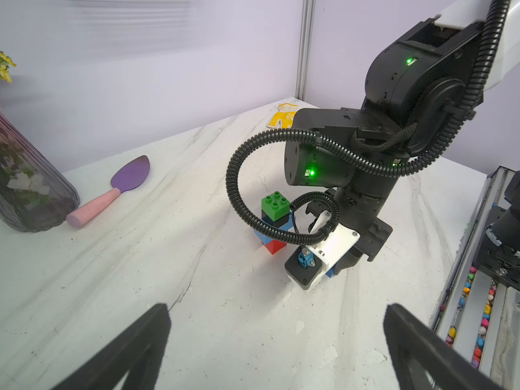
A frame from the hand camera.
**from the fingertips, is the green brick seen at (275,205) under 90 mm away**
no

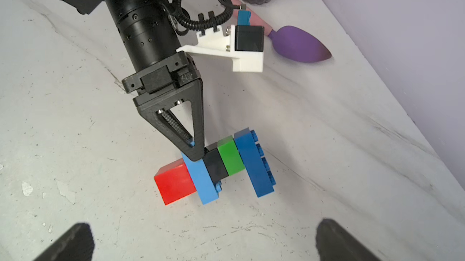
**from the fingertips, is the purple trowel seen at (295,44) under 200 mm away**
no

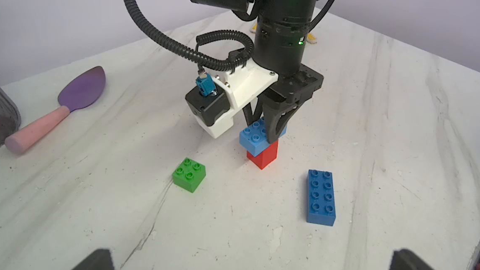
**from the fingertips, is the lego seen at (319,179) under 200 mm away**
no

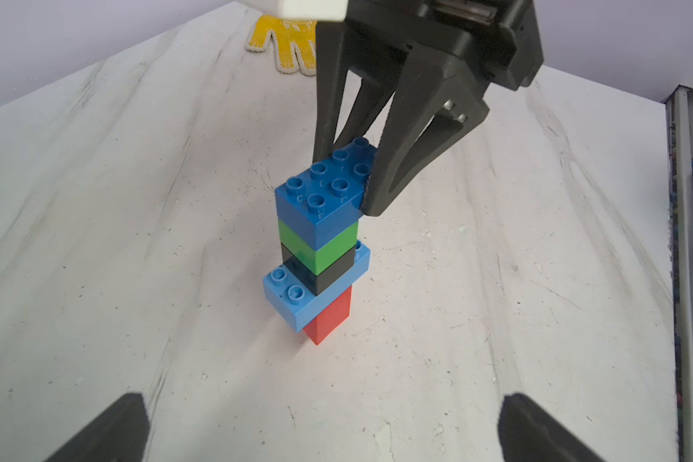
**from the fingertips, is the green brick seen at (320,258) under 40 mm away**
no

